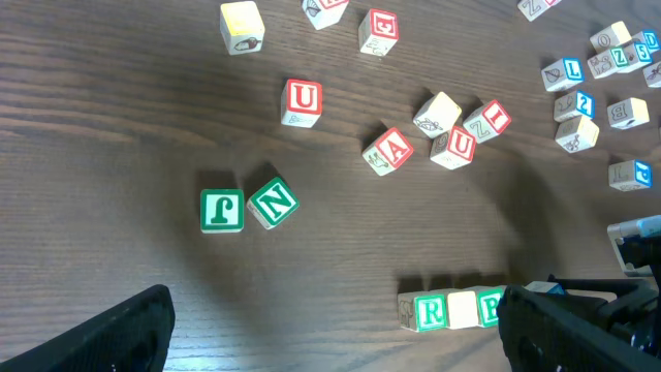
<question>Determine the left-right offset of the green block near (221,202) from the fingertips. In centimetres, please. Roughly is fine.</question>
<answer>Left 8 centimetres.</answer>
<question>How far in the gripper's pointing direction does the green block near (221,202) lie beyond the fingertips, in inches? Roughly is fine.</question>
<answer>About 6 inches.</answer>
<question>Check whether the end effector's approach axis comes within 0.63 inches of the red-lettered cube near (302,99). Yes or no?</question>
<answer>No.</answer>
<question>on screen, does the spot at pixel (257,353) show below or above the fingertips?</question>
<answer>Below.</answer>
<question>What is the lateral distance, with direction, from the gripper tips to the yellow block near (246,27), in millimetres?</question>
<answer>Left 73 millimetres.</answer>
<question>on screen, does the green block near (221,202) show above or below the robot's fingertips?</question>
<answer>Above.</answer>
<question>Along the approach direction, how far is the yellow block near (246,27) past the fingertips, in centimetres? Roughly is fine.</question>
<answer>About 24 centimetres.</answer>
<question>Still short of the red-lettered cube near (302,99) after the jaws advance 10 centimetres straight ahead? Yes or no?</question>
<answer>Yes.</answer>
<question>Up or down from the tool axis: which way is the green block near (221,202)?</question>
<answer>Down.</answer>
